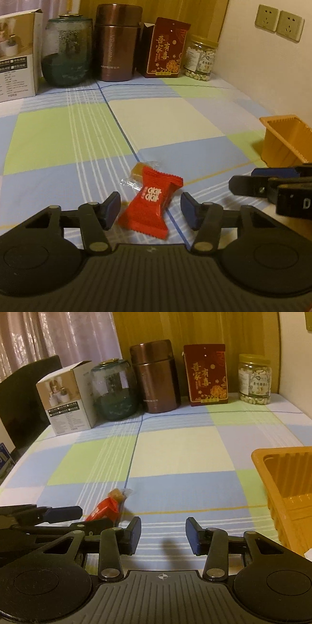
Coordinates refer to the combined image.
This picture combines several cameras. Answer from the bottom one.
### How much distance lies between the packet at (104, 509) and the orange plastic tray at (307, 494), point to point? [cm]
Best guess: 28.0 centimeters.

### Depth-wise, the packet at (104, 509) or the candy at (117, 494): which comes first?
Pretty sure it's the packet.

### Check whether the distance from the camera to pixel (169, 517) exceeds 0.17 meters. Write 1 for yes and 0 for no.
1

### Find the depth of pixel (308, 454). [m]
0.163 meters.

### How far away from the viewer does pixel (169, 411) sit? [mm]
I'd estimate 464 millimeters.

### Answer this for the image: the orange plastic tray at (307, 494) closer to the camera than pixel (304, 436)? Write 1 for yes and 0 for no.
1

